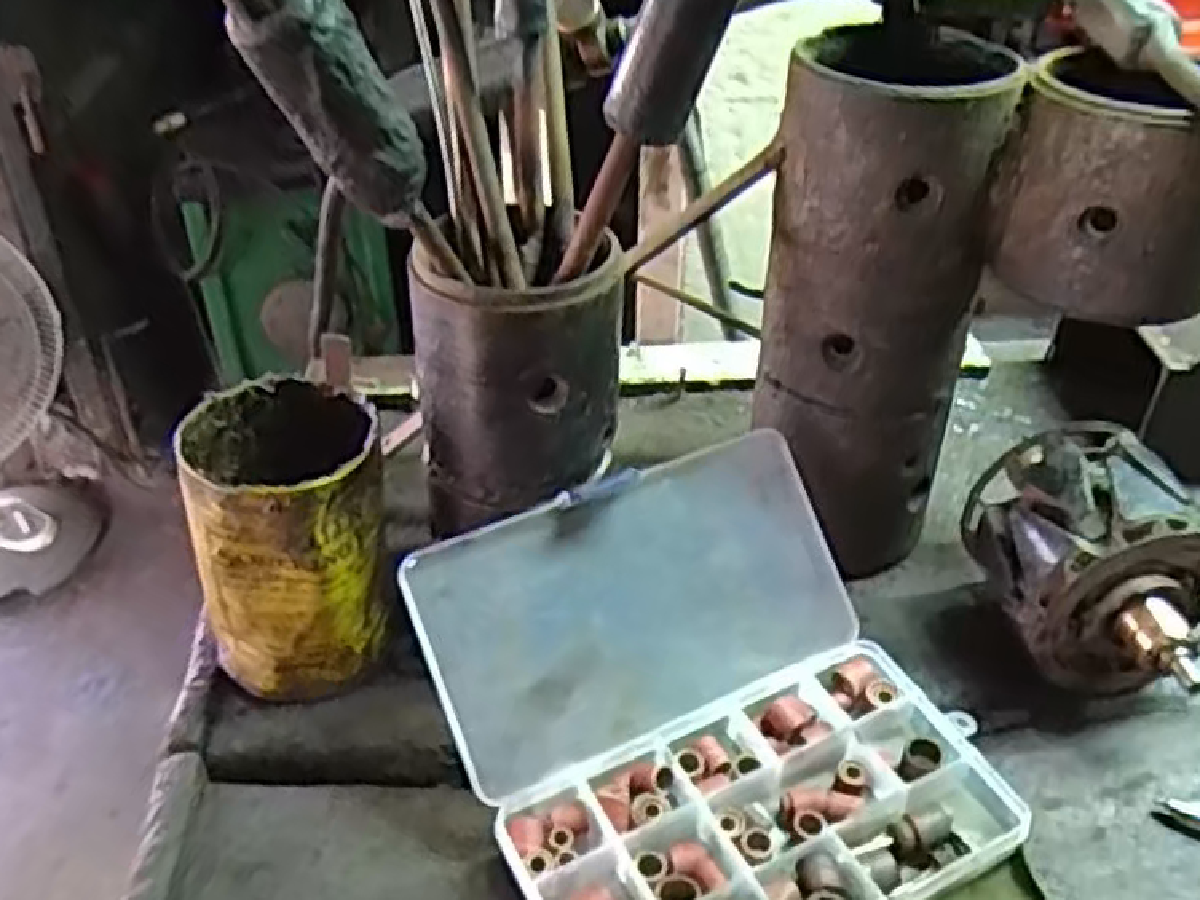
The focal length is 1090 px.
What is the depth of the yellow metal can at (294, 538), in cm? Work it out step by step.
Endpoints: (265, 375), (319, 698)
True size ≈ 13.4 cm
Apparent size = √((319 - 265)² + (698 - 375)²) = 327 px
Depth = focal length × true size / apparent size = 1090 × 13.4 / 327 = 44.7 cm
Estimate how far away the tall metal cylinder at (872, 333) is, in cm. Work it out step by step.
Endpoints: (964, 31), (840, 572)
True size ≈ 24.4 cm
Apparent size = √((964 - 840)² + (572 - 31)²) = 555 px
Depth = focal length × true size / apparent size = 1090 × 24.4 / 555 = 47.9 cm
